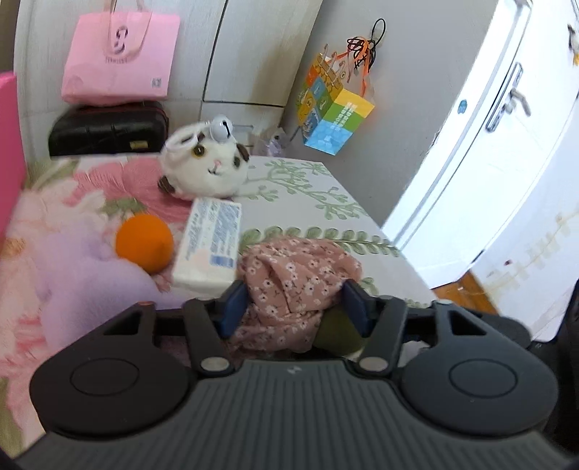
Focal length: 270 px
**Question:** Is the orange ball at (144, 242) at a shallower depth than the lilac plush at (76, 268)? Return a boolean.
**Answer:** False

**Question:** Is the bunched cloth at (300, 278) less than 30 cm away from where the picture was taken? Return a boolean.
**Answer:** True

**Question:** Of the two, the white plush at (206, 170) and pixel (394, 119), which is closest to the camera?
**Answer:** The white plush at (206, 170).

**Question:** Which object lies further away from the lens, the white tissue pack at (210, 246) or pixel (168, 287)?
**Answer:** The white tissue pack at (210, 246).

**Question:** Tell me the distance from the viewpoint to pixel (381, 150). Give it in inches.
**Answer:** Around 25.2 in.

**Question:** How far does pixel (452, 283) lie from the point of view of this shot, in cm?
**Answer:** Around 131.6 cm.

